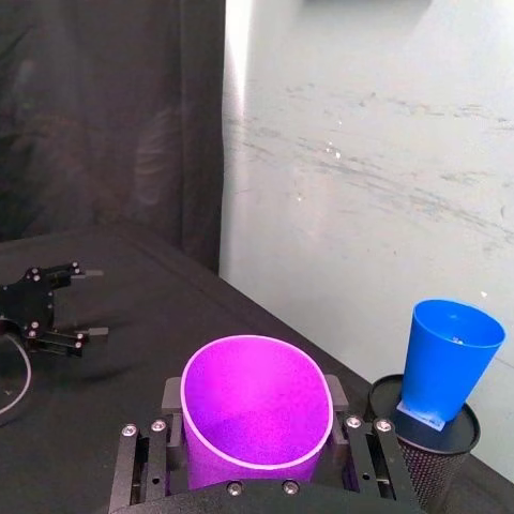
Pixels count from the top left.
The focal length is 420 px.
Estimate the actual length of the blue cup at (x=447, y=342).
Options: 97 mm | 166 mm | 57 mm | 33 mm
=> 97 mm
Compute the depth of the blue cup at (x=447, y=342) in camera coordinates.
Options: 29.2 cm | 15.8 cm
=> 29.2 cm
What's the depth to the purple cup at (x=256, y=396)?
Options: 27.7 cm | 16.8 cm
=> 16.8 cm
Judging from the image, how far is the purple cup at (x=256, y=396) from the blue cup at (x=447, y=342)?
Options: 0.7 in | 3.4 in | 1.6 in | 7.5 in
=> 7.5 in
